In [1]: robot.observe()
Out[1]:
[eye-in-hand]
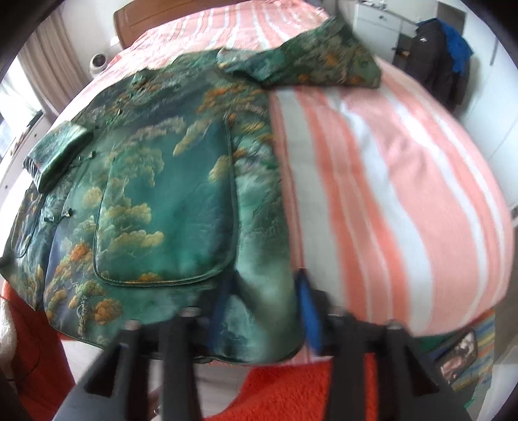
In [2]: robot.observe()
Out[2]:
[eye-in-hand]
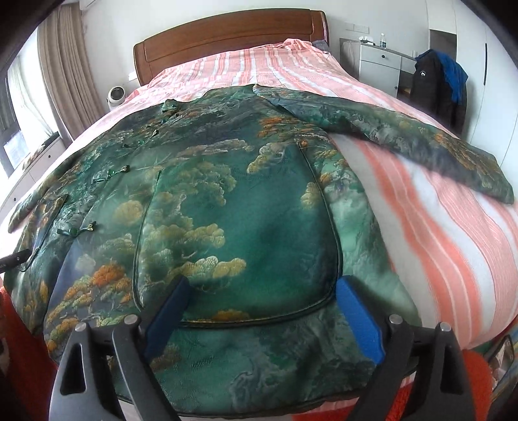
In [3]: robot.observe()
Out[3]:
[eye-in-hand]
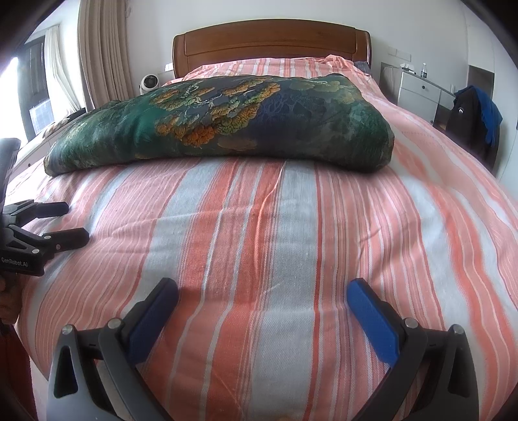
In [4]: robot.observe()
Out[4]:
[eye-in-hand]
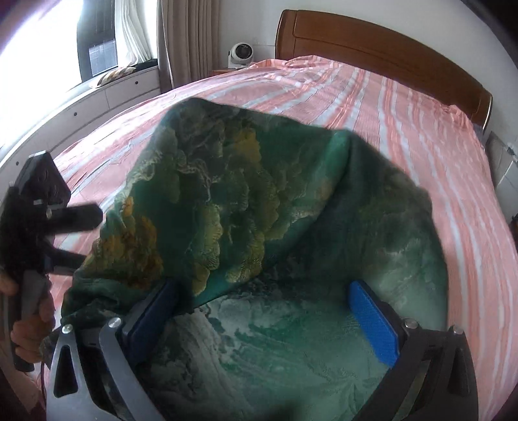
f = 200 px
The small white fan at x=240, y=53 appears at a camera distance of 1335 mm.
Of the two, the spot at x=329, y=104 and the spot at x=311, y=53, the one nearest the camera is the spot at x=329, y=104.
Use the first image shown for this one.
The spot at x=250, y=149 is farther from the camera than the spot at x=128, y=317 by 54 mm.
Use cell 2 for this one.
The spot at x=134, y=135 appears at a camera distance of 285 mm.
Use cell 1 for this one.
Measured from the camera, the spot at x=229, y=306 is 102 mm away.
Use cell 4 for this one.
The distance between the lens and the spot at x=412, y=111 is 773 mm.
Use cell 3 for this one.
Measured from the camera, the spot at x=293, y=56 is 1224 mm away.
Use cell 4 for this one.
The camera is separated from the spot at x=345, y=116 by 569 mm.
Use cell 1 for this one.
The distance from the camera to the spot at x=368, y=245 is 139 mm.
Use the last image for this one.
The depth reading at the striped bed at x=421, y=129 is 688 mm.
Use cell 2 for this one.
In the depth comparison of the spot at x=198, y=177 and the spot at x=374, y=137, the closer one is the spot at x=198, y=177.
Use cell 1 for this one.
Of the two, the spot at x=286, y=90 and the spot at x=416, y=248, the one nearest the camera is the spot at x=416, y=248.
